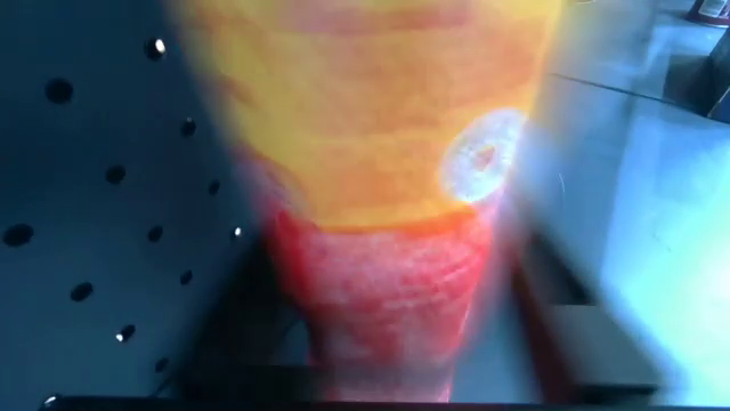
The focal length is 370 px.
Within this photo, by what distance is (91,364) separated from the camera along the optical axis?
116 millimetres

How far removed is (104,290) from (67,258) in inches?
0.65

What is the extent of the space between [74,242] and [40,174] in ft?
0.07

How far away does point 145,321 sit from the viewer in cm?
12.8

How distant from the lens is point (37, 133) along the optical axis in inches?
3.35

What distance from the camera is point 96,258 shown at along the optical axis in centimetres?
10.7

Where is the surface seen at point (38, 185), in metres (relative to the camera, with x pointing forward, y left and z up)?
(0.089, 0.078, 0.006)

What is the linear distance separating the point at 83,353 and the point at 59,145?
0.07 meters

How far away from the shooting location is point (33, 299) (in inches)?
3.79

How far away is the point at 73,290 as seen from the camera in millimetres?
104

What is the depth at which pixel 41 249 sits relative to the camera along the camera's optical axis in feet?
0.31

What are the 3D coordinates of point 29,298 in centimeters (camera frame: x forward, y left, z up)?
(9.5, 8.6, -2.2)

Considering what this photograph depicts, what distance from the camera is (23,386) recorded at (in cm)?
10.1

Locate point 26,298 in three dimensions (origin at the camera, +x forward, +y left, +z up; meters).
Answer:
(0.095, 0.086, -0.022)

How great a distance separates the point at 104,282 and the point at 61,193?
1.24 inches

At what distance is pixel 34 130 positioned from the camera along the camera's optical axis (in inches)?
3.32
